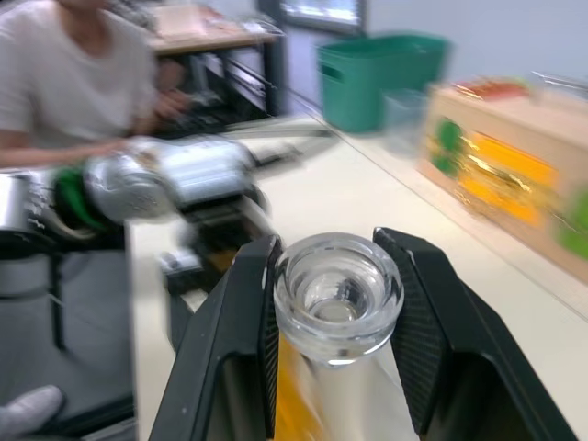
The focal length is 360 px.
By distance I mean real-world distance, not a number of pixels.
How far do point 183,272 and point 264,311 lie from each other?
0.150m

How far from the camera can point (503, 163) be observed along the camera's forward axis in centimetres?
41.1

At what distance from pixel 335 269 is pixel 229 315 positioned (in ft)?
0.104

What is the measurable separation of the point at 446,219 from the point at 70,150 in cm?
85.7

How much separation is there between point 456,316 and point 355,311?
24mm

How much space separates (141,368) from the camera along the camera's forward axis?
11.81 inches

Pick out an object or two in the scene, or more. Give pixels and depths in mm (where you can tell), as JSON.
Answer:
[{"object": "seated person", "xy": [55, 64], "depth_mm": 843}, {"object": "clear stopper", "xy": [339, 292]}]

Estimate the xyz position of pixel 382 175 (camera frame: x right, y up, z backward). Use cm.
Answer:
(14.4, 6.7, -58.3)

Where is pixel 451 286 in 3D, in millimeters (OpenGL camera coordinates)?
(30, -13, -68)

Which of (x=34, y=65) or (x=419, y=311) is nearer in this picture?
(x=419, y=311)

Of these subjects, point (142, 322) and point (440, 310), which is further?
point (142, 322)

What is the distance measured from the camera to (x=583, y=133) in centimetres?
35.4

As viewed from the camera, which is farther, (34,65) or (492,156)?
(34,65)

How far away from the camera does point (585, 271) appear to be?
35.5 cm

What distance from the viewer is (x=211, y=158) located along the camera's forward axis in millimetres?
260

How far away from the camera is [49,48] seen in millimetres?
831

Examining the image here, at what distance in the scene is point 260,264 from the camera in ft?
0.257

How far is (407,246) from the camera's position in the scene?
82 millimetres
